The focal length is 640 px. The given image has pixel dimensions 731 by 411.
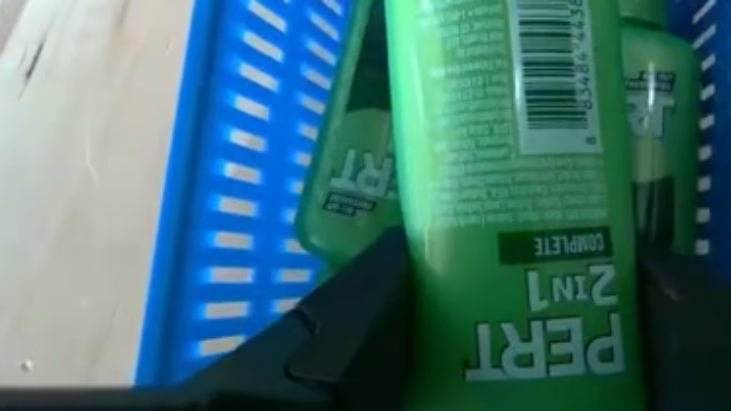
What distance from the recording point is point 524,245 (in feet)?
0.278

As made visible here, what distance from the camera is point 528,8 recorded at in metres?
0.086

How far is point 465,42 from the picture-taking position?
87 millimetres

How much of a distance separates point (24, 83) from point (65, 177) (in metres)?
0.034

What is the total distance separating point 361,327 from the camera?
0.235 ft

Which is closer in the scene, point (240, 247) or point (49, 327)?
point (240, 247)

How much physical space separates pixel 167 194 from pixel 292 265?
38 millimetres

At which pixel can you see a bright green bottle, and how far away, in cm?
(504, 116), 8.5 cm

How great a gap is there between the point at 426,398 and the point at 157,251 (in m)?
0.058

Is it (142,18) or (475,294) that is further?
(142,18)

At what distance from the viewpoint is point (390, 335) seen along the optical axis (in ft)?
0.263

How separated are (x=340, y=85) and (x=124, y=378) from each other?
0.101 meters

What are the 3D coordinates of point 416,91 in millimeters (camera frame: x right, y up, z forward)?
(7, 17, 91)

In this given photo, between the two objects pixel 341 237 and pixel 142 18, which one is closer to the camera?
pixel 341 237

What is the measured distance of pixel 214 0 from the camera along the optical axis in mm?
125

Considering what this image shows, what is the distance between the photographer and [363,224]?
14.0 centimetres

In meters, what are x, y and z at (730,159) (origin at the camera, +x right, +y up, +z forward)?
(0.073, 0.009, 0.117)

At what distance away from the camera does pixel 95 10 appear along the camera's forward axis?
203mm
